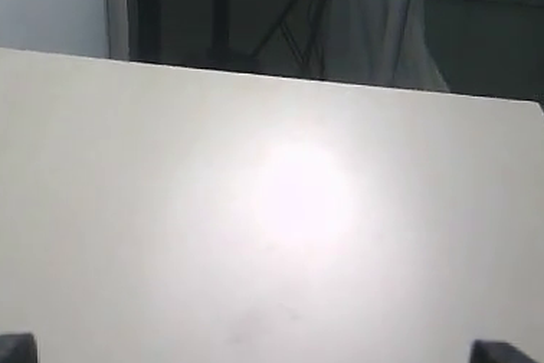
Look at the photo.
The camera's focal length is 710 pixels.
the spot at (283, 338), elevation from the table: 0.0 cm
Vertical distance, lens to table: 35.0 cm
